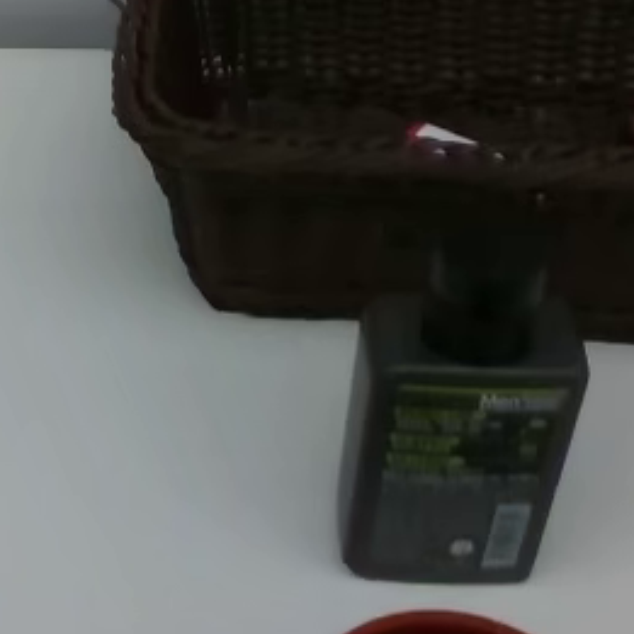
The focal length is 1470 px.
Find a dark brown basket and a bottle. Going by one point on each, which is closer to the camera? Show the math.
Dark brown basket: pixel (302, 23), depth ≈ 67.3 cm
Bottle: pixel (470, 370), depth ≈ 43.3 cm
Depths: 43.3 < 67.3
Closer: bottle
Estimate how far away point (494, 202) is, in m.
0.521
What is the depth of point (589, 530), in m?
0.517
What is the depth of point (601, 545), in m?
0.512
